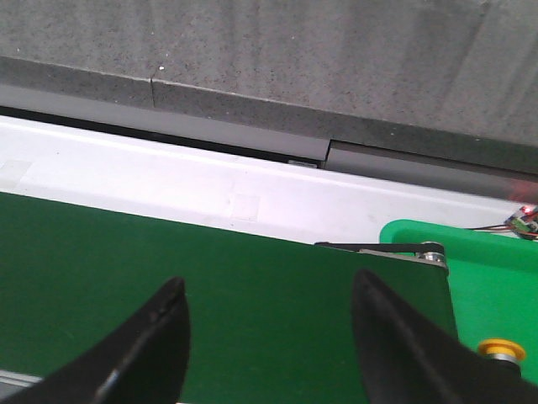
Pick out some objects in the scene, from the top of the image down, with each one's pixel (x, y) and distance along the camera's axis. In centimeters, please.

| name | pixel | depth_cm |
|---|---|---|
| small electronic component | [524, 222] | 49.8 |
| green plastic tray | [493, 279] | 44.6 |
| dark green board | [271, 321] | 31.8 |

